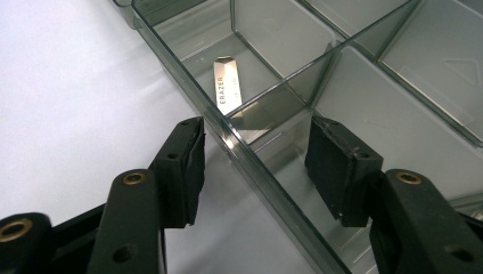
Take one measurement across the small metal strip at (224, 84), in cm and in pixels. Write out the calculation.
Physical size ≈ 1.1 cm
Opposite edges: (215, 86), (238, 83)
Size in the image = √((238 - 215)² + (86 - 83)²) = 23 px
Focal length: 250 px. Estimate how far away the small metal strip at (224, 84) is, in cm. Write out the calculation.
Distance = focal length × physical size / size in the image = 250 × 1.1 / 23 = 12.0 cm
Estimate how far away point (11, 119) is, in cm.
12.1
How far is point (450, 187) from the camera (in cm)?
7.8
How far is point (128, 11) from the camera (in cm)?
10.0
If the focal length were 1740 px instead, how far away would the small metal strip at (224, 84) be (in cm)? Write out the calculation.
Distance = focal length × physical size / size in the image = 1740 × 1.1 / 23 = 83.2 cm
